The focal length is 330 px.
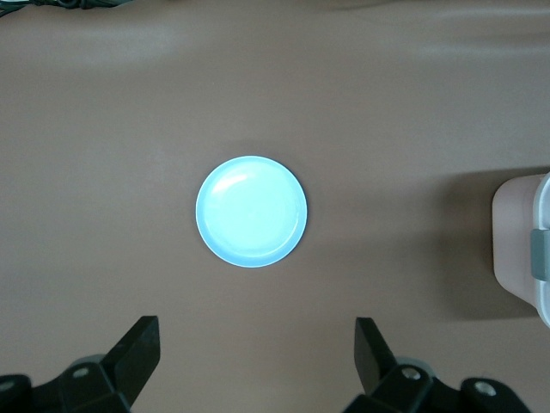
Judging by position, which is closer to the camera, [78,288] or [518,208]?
[518,208]

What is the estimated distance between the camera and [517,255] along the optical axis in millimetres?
483

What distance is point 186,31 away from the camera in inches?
21.74

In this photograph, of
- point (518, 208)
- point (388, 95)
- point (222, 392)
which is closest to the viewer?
point (518, 208)

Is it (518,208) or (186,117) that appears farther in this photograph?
(186,117)

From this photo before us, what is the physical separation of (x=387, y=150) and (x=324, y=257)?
0.688 ft

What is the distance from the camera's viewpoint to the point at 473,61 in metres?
0.545

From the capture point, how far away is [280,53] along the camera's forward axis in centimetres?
55.1

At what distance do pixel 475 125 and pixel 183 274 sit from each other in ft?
1.824

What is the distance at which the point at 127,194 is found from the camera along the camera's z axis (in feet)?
1.878

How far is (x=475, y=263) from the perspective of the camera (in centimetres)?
56.7

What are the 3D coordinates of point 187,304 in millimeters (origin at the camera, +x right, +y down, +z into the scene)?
(-158, 165, 583)

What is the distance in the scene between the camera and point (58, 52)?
55.9cm

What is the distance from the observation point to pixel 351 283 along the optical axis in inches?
22.58

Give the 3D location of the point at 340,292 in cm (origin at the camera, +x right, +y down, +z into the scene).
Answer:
(10.9, 14.1, 57.5)

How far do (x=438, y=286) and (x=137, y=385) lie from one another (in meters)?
0.556

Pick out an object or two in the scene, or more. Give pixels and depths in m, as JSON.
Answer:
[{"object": "blue plate", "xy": [252, 212], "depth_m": 0.565}]

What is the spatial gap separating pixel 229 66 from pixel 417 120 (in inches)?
12.82
